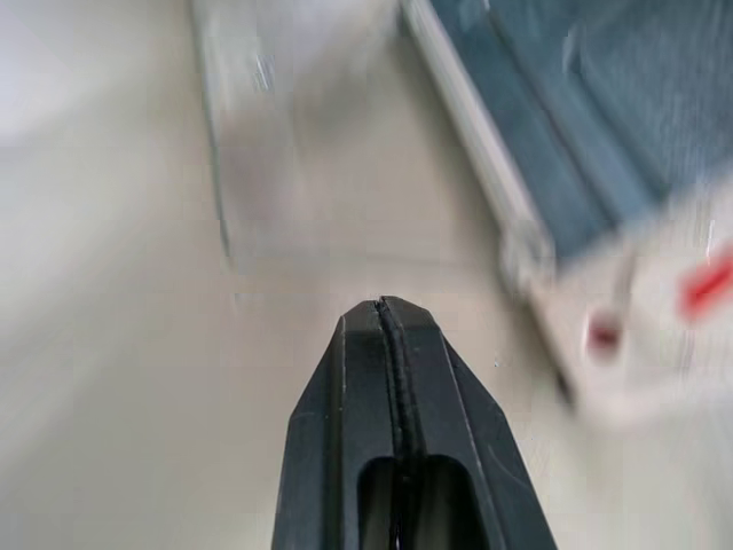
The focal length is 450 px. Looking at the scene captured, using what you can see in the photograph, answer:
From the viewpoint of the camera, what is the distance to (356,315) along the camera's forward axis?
0.273 feet

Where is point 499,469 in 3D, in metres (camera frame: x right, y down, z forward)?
(0.018, 0.025, 0.058)

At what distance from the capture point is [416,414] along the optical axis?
0.062 meters

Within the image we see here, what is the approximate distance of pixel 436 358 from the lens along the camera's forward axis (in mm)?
69

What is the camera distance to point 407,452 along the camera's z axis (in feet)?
0.196

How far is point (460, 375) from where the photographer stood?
0.069 m

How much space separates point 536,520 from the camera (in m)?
0.054

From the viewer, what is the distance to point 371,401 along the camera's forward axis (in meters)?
0.064

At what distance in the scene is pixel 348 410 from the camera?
0.063 metres

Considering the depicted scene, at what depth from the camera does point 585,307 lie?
0.650 ft
